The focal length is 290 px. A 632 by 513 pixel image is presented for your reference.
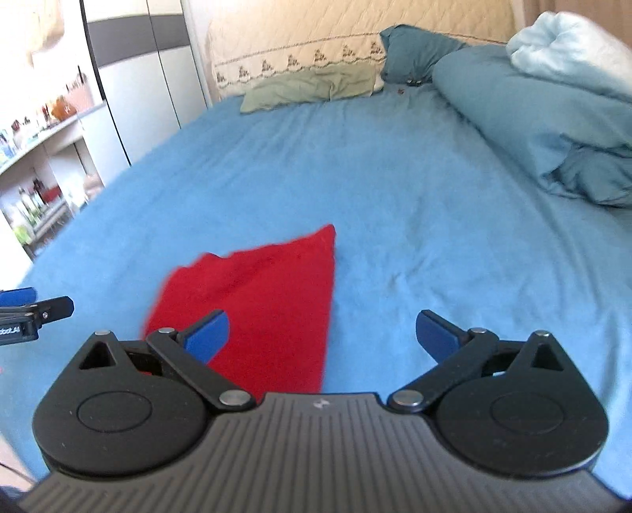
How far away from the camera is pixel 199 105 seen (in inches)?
64.32

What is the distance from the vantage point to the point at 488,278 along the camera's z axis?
1.085ft

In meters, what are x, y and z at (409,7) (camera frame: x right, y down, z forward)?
(0.463, -1.286, 1.084)

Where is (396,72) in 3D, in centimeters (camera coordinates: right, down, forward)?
(36.7, -88.4, 121.3)

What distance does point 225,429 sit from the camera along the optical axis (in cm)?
4.8

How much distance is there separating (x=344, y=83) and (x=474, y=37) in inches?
32.82

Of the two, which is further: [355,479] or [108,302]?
[108,302]

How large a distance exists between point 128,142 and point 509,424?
146.6 cm

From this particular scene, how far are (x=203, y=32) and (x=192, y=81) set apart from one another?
0.342 meters

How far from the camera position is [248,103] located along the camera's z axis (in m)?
1.232

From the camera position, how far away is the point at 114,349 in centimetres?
6.9

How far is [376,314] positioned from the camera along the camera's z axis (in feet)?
1.066

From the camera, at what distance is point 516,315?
27.8cm

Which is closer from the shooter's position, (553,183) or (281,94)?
(553,183)

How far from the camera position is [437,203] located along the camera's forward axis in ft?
1.563

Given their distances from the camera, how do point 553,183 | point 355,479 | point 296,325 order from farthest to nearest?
1. point 553,183
2. point 296,325
3. point 355,479

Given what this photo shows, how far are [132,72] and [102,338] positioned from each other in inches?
60.99
